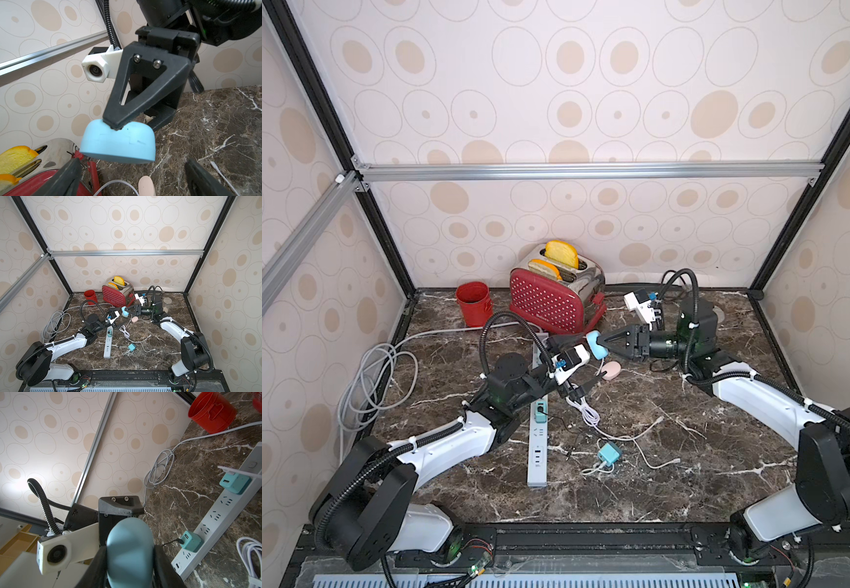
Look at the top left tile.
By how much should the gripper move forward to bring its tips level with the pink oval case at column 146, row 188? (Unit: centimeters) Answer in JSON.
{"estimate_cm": 10.5}
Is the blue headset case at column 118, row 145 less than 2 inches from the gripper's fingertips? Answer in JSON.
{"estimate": true}
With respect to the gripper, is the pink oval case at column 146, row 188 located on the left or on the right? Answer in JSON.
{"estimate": "right"}
